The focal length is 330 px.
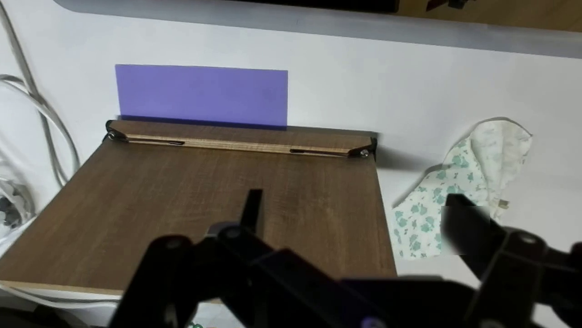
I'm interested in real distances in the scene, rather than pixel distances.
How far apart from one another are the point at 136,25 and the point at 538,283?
1.804 ft

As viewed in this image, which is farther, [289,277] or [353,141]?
[353,141]

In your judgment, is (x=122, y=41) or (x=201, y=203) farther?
(x=122, y=41)

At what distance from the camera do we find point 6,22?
495mm

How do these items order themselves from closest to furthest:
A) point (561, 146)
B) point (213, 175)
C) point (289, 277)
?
point (289, 277) < point (213, 175) < point (561, 146)

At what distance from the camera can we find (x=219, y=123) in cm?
52.3

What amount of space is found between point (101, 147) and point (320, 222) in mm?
339

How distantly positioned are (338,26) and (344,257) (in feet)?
1.05

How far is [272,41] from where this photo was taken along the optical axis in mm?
484

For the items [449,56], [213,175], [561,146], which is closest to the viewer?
[213,175]

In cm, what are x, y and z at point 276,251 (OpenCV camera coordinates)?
(-0.5, 2.5, 9.9)

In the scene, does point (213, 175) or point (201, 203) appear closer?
point (201, 203)

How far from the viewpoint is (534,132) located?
0.51 m

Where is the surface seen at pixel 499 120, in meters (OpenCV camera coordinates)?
(0.312, -0.068, 0.504)

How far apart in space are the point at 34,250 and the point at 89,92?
10.72 inches

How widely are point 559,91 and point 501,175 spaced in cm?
14.7

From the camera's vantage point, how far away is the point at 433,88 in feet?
1.62

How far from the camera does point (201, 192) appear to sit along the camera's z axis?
1.379ft

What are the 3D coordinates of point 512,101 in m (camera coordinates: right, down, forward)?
(0.325, -0.095, 0.494)

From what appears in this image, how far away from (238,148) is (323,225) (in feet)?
0.59

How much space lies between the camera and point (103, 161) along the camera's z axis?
18.14 inches

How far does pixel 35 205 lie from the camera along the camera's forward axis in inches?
23.09

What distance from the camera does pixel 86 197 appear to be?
407 mm
